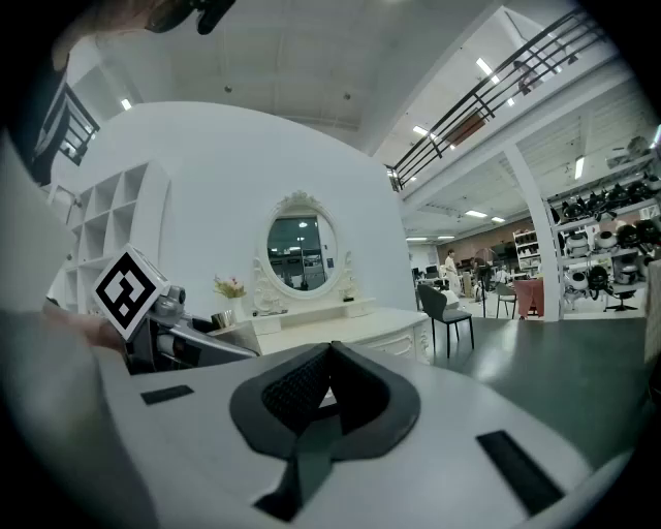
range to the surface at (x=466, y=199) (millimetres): 3116
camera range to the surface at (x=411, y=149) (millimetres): 2847
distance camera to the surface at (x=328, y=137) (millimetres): 1179
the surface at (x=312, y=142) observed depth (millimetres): 1108
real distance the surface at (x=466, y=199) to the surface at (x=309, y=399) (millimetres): 4957
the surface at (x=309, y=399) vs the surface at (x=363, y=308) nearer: surface at (x=309, y=399)
